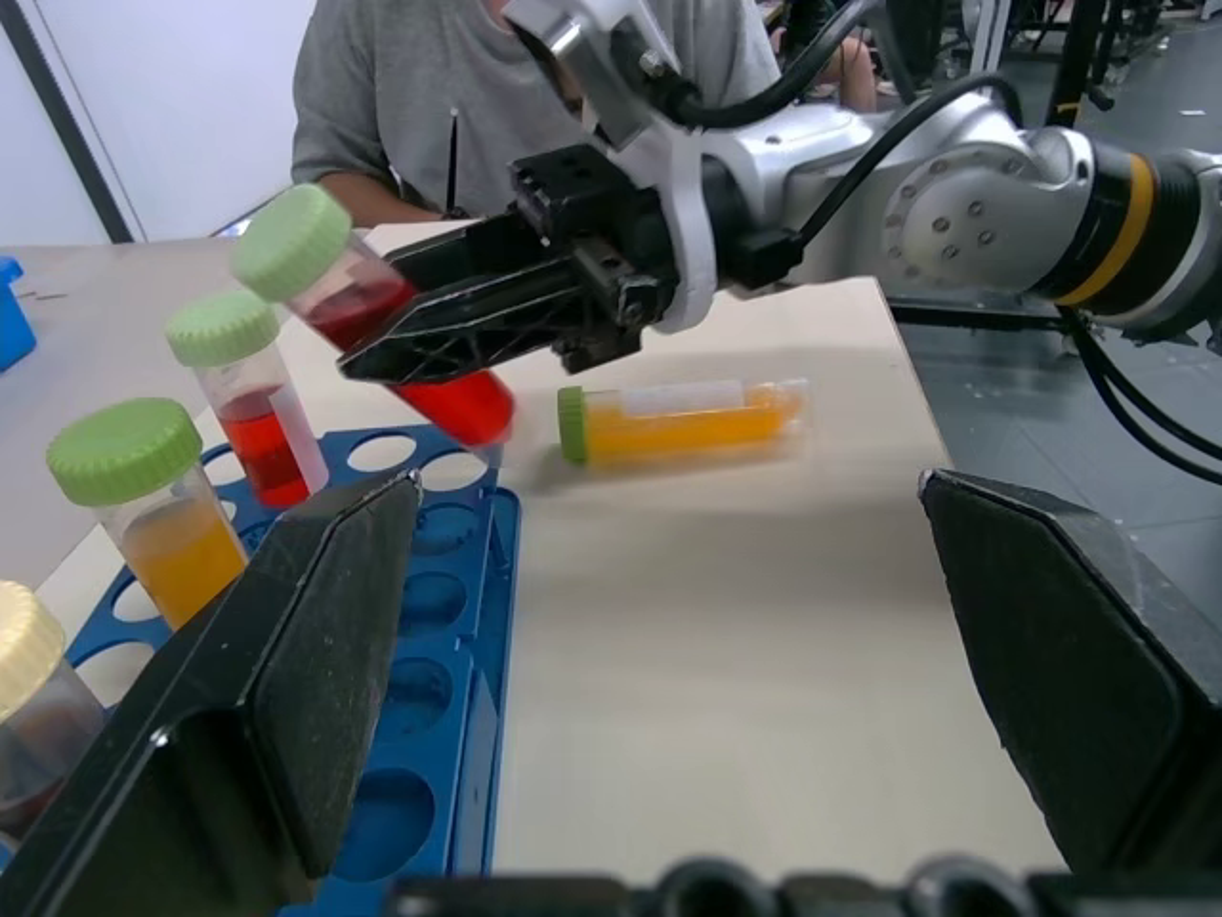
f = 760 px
Operator: Please check if the yellow test tube's width goes beyond 22 mm. Yes or no?
Robot: yes
Operator: Length of the yellow test tube (longest side)?
Robot: approx. 113 mm
Operator: What's the distance to the green cap from the camera position?
Robot: approx. 249 mm
